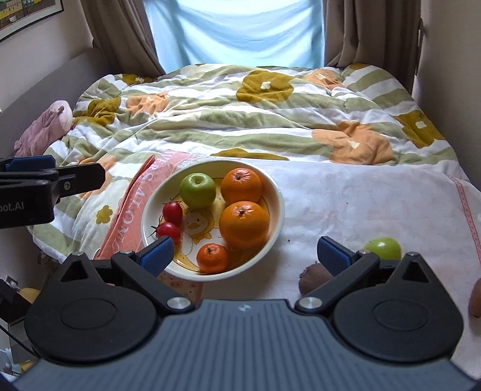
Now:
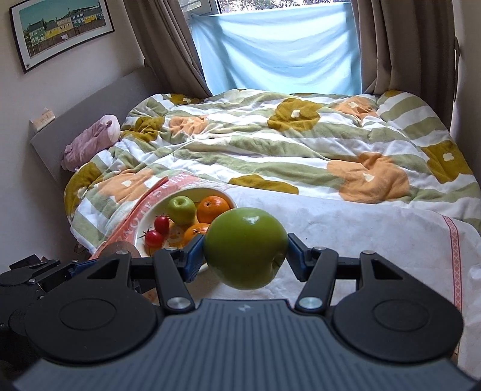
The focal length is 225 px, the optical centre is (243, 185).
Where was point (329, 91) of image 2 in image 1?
[289, 65]
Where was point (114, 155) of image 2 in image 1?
[69, 145]
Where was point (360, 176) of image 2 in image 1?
[346, 143]
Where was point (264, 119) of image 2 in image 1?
[232, 92]
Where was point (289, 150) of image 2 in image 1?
[267, 121]
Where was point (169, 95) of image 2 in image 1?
[120, 75]
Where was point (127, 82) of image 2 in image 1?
[75, 65]
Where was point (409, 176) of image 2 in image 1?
[390, 142]
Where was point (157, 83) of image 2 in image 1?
[106, 64]
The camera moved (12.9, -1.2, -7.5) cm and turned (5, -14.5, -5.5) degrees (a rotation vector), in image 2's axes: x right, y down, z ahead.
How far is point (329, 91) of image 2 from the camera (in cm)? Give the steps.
Match in image 1: (289, 65)
Lens distortion: too large to triangulate
Depth by eye ~ 134.5 cm
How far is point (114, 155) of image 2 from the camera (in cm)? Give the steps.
Match in image 1: (69, 145)
Lens distortion: too large to triangulate
Depth by eye ~ 102.3 cm
